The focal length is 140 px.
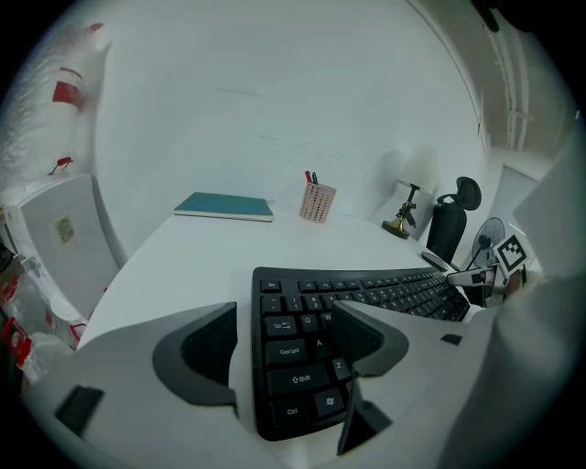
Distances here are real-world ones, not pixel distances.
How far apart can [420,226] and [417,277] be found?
100.2cm

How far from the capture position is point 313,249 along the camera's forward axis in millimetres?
248

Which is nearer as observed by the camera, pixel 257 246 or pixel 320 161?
pixel 257 246

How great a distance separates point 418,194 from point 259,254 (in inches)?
36.52

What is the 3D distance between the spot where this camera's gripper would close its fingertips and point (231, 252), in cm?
12.5

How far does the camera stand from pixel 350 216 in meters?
0.53

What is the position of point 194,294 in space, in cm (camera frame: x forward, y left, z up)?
(11.4, 9.8, -6.1)

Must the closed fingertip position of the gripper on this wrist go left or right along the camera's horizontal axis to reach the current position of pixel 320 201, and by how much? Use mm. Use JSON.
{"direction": "right", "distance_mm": 64}

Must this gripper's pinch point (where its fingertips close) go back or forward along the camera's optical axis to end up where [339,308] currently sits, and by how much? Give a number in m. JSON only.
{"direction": "back", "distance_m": 0.030}

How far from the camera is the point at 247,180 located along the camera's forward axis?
1.236ft

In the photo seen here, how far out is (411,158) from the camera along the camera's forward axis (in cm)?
39.9

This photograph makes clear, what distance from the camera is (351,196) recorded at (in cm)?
50.0

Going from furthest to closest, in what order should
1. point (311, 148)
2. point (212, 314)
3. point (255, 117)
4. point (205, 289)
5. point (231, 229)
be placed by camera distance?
point (311, 148)
point (255, 117)
point (231, 229)
point (205, 289)
point (212, 314)

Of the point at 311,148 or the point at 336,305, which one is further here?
the point at 311,148

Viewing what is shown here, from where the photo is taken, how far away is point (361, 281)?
0.13 m

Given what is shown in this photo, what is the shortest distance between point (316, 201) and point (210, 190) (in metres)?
0.30

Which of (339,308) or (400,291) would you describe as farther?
(400,291)

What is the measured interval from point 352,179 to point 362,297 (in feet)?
1.51

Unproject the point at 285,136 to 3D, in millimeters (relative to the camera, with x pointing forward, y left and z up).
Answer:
(344, 21, 273)

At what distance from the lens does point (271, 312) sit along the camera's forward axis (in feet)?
0.32

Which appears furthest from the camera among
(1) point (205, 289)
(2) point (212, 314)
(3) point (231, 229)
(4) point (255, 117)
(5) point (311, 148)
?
(5) point (311, 148)

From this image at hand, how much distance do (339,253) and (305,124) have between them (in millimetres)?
368

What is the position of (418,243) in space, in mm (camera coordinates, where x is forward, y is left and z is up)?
(508, -586, -46)

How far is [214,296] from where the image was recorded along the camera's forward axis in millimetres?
121

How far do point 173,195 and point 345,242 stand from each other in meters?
0.50

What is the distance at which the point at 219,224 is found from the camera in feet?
0.79

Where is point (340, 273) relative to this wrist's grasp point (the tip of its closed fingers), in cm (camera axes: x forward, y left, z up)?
(2.3, -4.0, 1.3)
